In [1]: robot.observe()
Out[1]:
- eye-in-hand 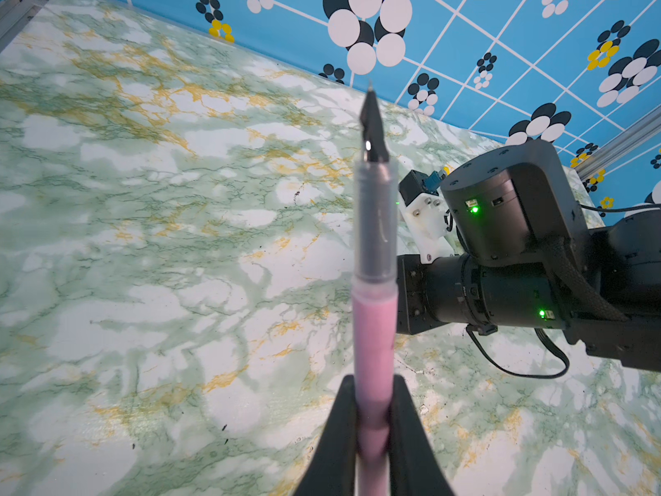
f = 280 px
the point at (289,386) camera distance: 0.283 metres
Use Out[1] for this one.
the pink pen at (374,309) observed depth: 0.069 metres
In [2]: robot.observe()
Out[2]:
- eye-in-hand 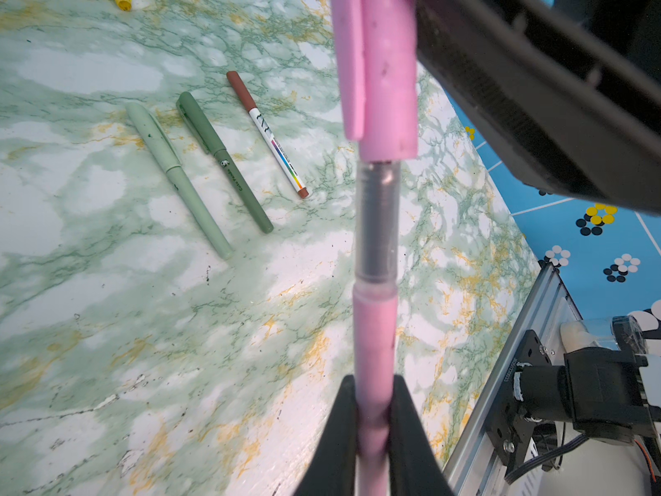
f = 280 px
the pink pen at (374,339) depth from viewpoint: 0.072 metres
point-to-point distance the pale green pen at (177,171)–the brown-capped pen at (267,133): 0.095 metres
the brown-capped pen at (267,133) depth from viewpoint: 0.295 metres
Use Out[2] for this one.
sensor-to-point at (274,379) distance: 0.241 metres
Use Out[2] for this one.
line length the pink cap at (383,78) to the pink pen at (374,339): 0.057 metres
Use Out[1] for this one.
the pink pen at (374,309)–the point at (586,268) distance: 0.156 metres
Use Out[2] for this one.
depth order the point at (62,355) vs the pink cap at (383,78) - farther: the point at (62,355)
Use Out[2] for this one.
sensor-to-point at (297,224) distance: 0.291 metres
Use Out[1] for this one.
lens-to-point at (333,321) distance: 0.320 metres
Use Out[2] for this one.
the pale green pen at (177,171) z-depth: 0.242 metres
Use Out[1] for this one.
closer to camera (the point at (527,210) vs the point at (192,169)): the point at (527,210)
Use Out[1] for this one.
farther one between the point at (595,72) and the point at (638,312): the point at (595,72)
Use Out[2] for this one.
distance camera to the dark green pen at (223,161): 0.263 metres
